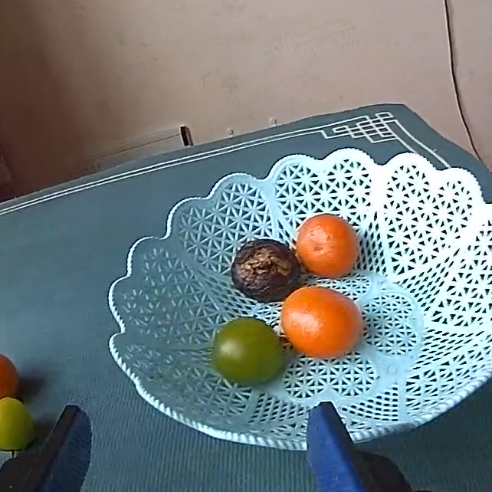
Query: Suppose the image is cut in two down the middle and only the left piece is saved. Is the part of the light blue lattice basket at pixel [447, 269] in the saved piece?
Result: no
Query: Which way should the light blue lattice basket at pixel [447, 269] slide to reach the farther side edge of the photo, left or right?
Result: left
